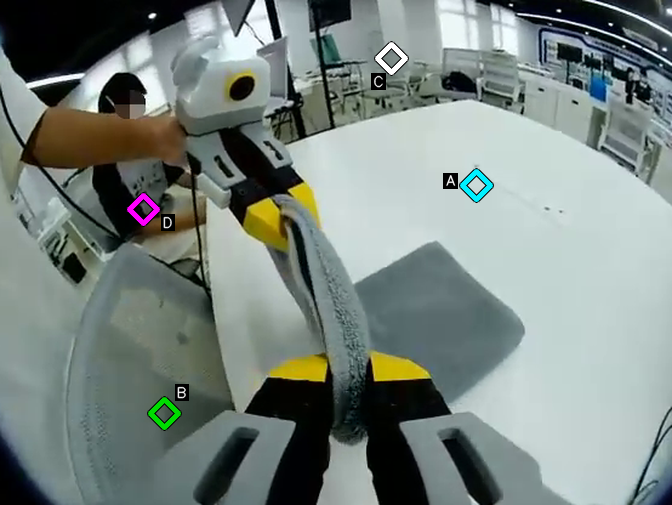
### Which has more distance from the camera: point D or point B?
Point D

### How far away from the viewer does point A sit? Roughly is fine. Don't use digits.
Four hundred sixty millimetres

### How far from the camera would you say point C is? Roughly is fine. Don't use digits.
Two thousand seven hundred thirty-six millimetres

